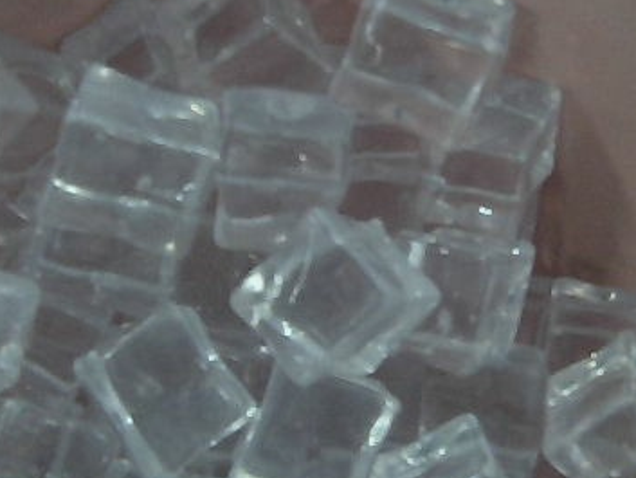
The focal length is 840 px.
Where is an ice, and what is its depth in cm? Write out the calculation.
Pixel: (332, 302)
Edges: (276, 356), (391, 242)
Size in the image = √((391 - 276)² + (356 - 242)²) = 162 px
Actual size ≈ 2.8 cm
Distance = focal length · actual size / size in the image = 840 · 2.8 / 162 = 14.5 cm
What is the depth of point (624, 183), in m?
0.155
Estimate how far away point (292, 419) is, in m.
0.144
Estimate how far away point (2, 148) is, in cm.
13.8
